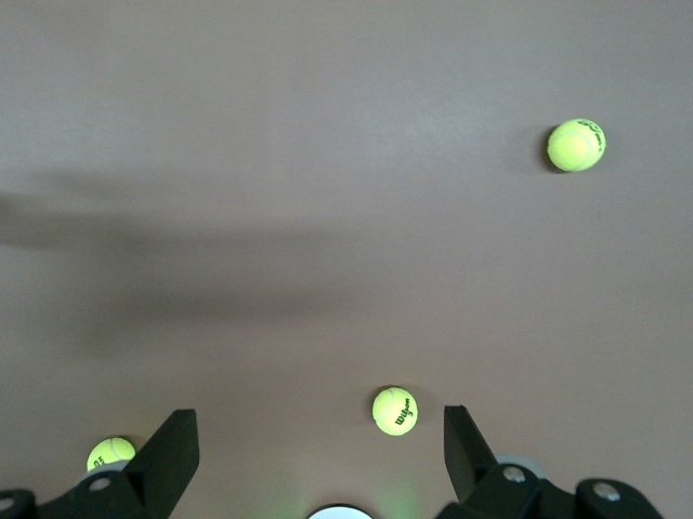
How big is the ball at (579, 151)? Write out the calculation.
True size ≈ 6.6 cm
Edge pixels: (565, 122), (587, 167)
Size in the image = √((587 − 565)² + (167 − 122)²) = 50 px
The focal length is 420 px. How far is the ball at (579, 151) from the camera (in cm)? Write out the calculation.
Distance = focal length × true size ÷ size in the image = 420 × 6.6 ÷ 50 = 55.4 cm
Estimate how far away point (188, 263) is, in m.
0.629
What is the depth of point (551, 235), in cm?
60.5
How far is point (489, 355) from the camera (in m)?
0.646
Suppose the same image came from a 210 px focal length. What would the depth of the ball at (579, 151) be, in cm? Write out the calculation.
Distance = focal length × true size ÷ size in the image = 210 × 6.6 ÷ 50 = 27.7 cm
